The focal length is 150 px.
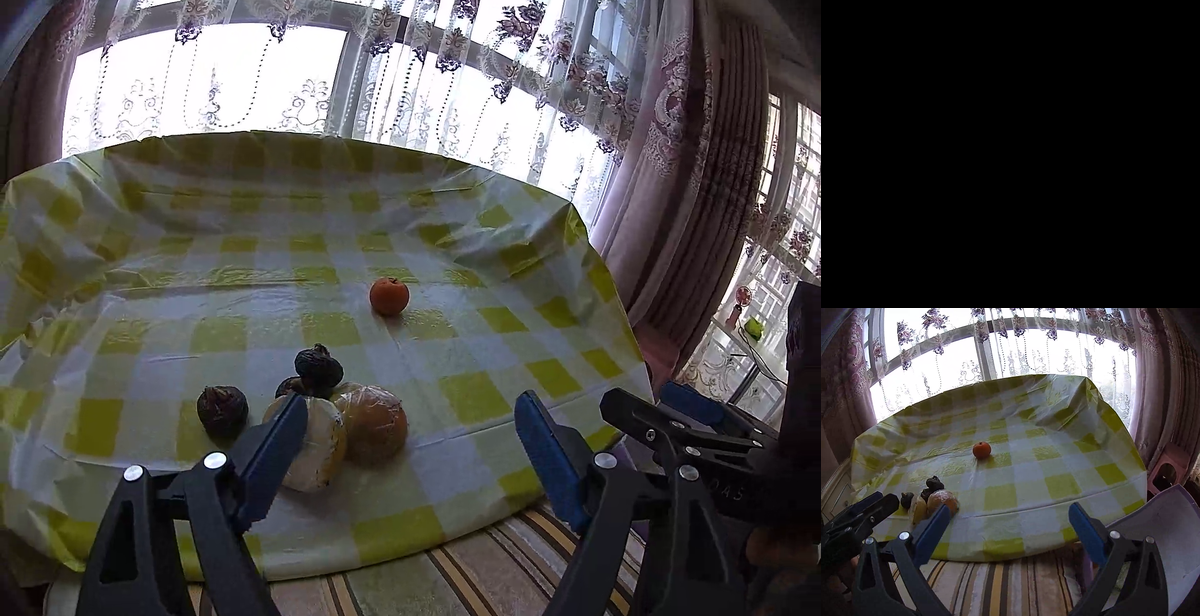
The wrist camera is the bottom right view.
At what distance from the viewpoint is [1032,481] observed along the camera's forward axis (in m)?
0.273

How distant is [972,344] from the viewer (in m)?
0.559

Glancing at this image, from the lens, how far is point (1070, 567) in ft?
0.529

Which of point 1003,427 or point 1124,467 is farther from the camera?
point 1003,427

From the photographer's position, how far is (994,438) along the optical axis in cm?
44.3

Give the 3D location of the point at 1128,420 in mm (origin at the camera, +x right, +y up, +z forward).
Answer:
(872, 323, 769)

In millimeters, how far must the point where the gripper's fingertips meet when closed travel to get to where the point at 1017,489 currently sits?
136

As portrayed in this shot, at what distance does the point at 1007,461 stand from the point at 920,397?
2.067 ft

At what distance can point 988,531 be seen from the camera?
203mm

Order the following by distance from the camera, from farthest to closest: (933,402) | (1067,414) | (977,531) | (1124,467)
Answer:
1. (933,402)
2. (1067,414)
3. (1124,467)
4. (977,531)

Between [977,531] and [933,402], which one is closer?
[977,531]

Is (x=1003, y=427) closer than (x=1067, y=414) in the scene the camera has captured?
No

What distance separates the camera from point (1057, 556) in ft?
0.583

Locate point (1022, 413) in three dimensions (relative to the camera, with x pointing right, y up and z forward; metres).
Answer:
(0.047, 0.189, 0.520)

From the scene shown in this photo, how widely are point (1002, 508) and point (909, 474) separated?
32.8 cm

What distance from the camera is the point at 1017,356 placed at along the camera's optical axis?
1.830ft

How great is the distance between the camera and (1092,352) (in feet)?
1.764

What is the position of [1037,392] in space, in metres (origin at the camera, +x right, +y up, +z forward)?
(0.112, 0.284, 0.525)

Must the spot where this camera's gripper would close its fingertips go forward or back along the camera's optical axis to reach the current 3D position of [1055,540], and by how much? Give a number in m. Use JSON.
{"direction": "forward", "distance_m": 0.045}

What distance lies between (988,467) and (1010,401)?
0.358 meters

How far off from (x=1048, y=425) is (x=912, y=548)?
45.0 cm

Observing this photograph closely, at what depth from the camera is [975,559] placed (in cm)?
17.1

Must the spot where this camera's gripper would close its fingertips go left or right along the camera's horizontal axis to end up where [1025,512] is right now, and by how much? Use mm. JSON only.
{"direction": "right", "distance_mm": 24}

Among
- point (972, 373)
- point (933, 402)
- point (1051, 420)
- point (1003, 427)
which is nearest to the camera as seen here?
point (1051, 420)

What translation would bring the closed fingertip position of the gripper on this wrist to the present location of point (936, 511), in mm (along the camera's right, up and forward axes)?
(-54, 2, -37)

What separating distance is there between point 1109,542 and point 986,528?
18.3 cm

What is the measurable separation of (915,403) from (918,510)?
0.627 m
